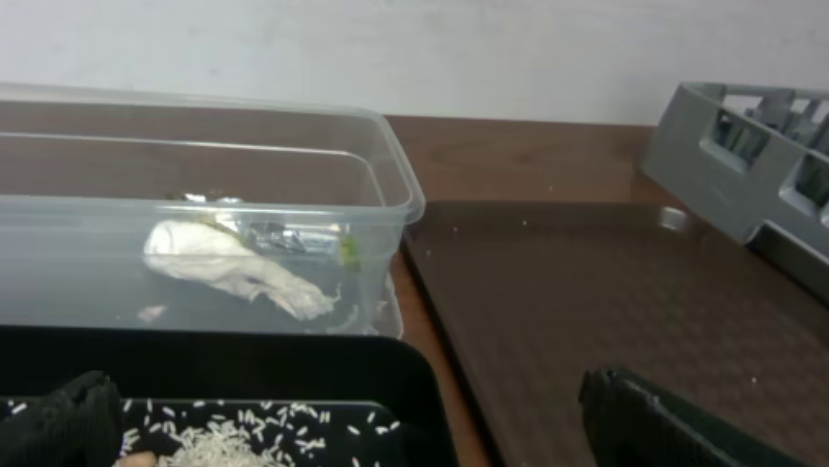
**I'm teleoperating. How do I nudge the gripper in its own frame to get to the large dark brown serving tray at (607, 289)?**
19.5 centimeters right / 15.9 centimeters down / 26.2 centimeters forward.

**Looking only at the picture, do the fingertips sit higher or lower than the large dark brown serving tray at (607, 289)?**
Lower.

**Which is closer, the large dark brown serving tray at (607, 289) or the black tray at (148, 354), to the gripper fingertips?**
The black tray.

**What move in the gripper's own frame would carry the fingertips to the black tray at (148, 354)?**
9.8 centimeters left / 10.7 centimeters down / 13.0 centimeters forward.

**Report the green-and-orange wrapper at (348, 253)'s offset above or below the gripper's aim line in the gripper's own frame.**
7.5 centimeters down.

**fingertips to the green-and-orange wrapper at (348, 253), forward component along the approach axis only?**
Roughly 17.4 centimeters.

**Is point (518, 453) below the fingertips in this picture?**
Yes.

